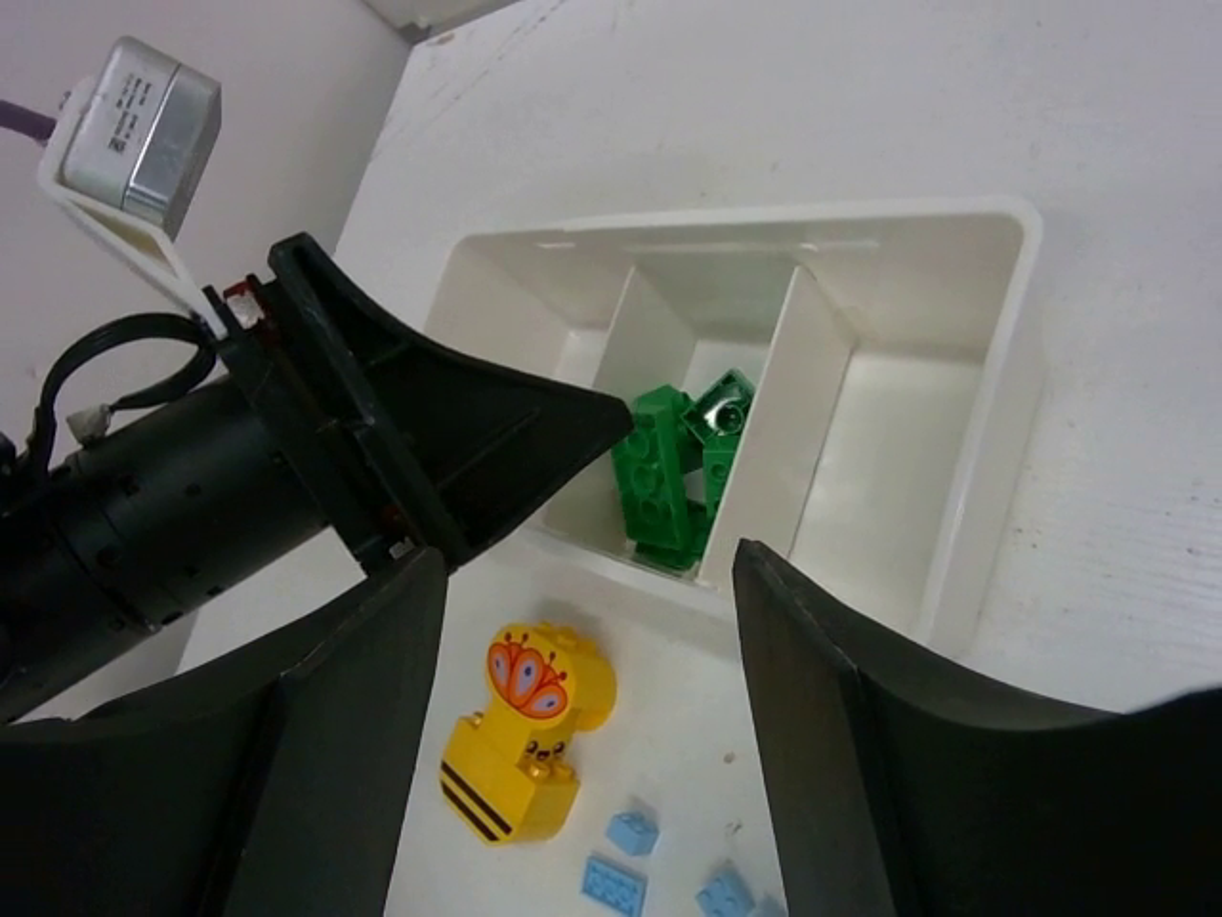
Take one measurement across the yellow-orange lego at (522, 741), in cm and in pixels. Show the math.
True size ≈ 10.3 cm
Endpoints: (482, 839), (570, 629)
Size in pixels = √((570 - 482)² + (839 - 629)²) = 228 px
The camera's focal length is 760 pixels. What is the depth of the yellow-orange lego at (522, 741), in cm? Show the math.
Distance from the camera = focal length × true size / size in pixels = 760 × 10.3 / 228 = 34.3 cm
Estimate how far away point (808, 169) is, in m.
0.380
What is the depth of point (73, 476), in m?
0.195
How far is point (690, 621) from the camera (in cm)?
34.5
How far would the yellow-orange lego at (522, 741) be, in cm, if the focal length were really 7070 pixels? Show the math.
Distance from the camera = focal length × true size / size in pixels = 7070 × 10.3 / 228 = 319.4 cm
